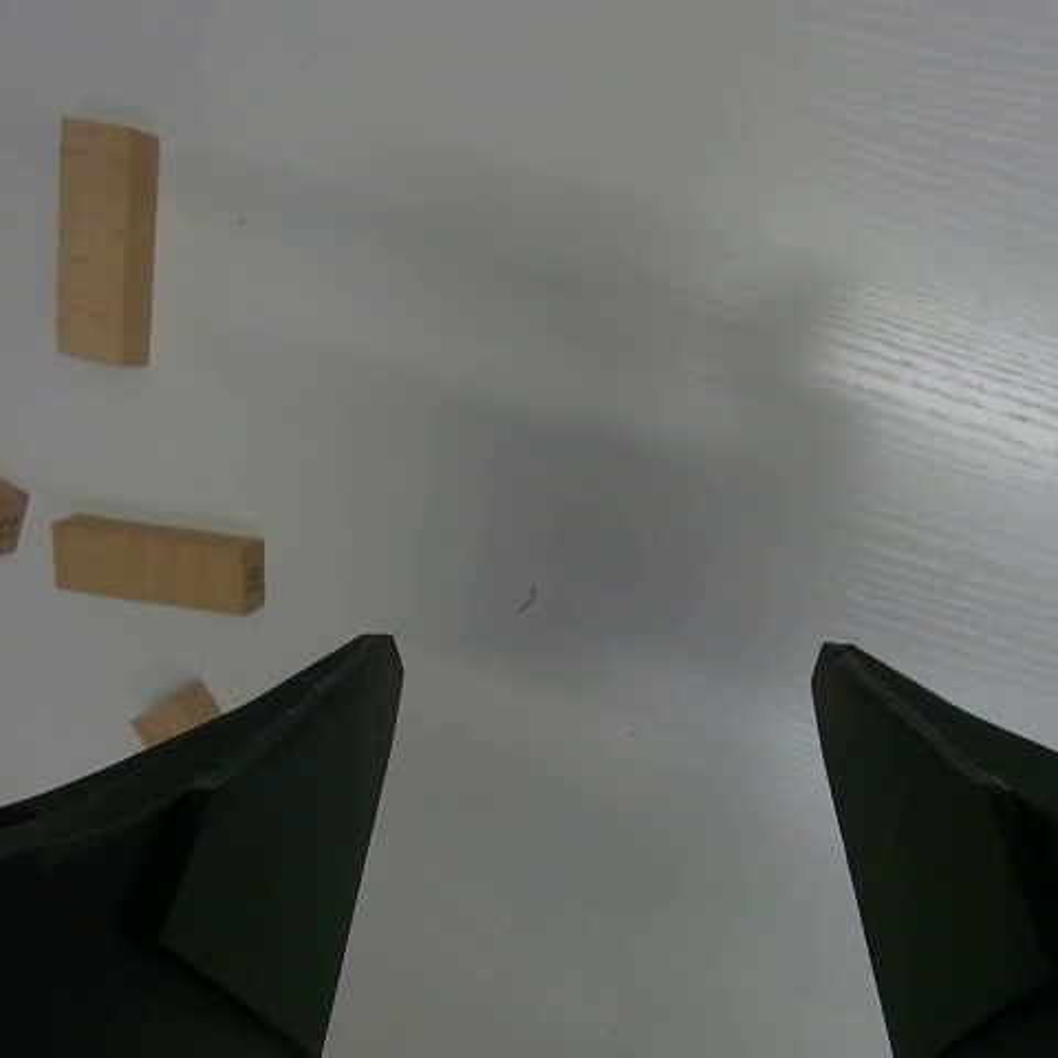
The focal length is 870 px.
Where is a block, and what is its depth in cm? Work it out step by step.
Position in the image: (106, 159)
Edge pixels: (105, 362), (109, 124)
Apparent size = √((109 - 105)² + (362 - 124)²) = 238 px
Real size ≈ 7.4 cm
Depth = focal length · real size / apparent size = 870 · 7.4 / 238 = 27.1 cm
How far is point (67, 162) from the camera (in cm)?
27.2
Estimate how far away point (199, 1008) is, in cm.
7.9
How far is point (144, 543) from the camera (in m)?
0.30
